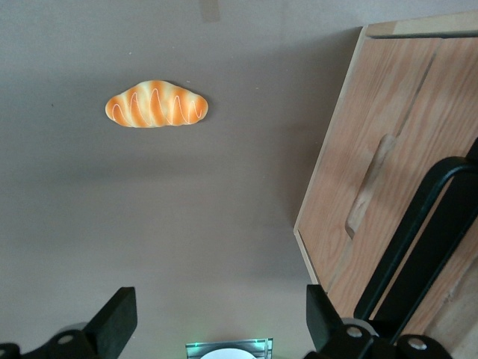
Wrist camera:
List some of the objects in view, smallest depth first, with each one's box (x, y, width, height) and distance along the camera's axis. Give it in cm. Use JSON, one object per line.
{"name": "wooden cabinet", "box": [294, 28, 184, 330], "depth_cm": 27.9}
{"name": "orange striped bread", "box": [105, 80, 103, 48], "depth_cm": 38.0}

